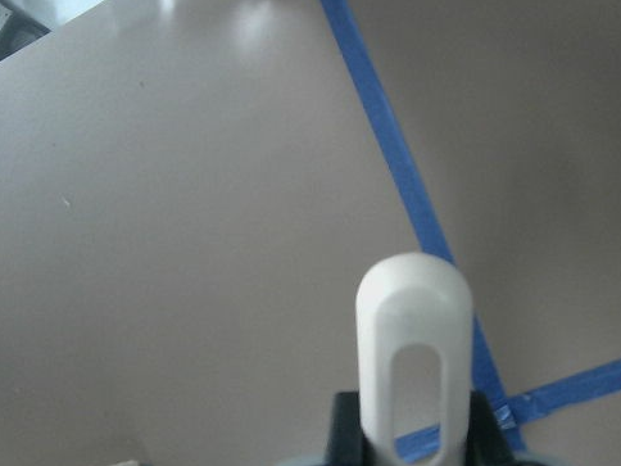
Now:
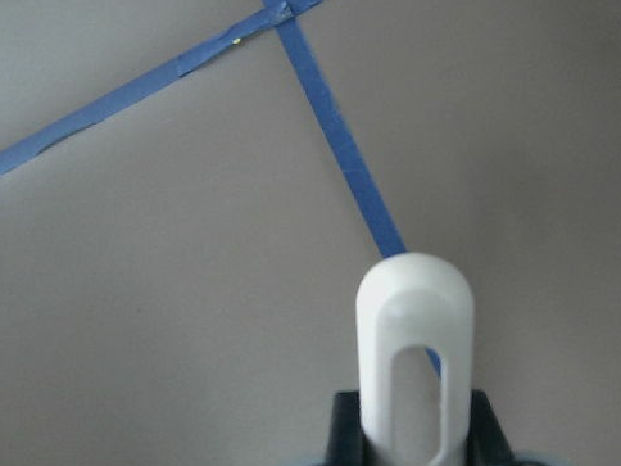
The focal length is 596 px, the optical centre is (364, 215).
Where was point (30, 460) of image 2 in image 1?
out of view
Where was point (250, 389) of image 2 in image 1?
out of view
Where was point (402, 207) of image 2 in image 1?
out of view
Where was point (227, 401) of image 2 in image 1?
out of view
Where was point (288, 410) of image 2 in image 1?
out of view
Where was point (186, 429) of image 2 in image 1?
out of view
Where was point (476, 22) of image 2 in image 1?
out of view
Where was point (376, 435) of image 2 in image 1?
moved
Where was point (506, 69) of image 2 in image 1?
out of view
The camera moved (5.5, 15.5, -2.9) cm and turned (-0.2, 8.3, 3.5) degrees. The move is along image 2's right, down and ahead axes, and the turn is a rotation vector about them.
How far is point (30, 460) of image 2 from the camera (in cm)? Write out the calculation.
Same point in image 1: out of view, so can't triangulate
Estimated depth ≈ 24.9 cm
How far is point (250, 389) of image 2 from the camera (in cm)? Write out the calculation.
Same point in image 1: out of view, so can't triangulate
Estimated depth ≈ 23.8 cm
